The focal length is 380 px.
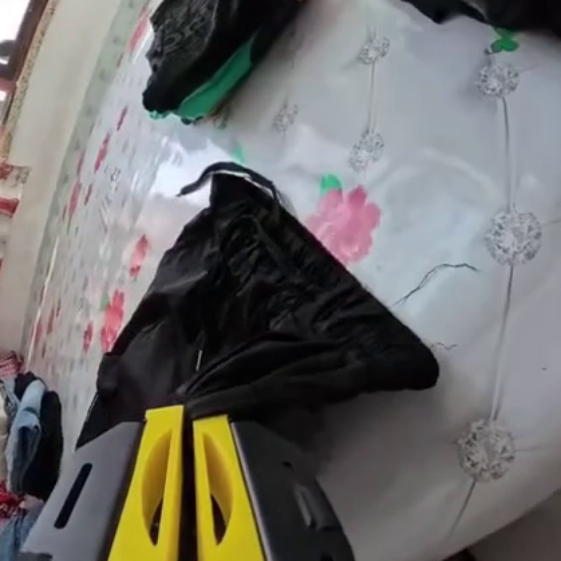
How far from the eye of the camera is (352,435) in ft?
0.808

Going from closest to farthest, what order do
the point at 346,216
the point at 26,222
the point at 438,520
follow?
1. the point at 438,520
2. the point at 346,216
3. the point at 26,222

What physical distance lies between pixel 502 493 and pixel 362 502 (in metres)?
0.092

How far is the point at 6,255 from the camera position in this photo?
1756mm

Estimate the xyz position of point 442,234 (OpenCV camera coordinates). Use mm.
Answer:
(104, -34, 247)

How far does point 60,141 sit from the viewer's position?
169.4cm

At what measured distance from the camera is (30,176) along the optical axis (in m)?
1.666

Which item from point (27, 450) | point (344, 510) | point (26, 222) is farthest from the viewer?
point (26, 222)

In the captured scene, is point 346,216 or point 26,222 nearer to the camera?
point 346,216

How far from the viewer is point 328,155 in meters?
0.351

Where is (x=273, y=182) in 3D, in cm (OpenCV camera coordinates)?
(-0.4, -10.2, 40.8)

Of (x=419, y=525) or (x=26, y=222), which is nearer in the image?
(x=419, y=525)

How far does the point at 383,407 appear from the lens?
9.37 inches

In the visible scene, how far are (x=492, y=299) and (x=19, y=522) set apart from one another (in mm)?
1407

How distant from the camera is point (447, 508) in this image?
19.0 centimetres

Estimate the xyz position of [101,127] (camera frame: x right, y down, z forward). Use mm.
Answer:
(-642, -646, 1383)

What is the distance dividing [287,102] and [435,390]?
0.337 metres

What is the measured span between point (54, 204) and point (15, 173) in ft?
0.897

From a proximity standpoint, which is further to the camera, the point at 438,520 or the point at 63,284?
the point at 63,284

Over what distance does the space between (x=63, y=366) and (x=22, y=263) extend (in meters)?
1.195

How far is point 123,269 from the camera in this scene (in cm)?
72.8

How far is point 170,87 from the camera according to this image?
18.02 inches

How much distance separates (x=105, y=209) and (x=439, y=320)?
38.33 inches
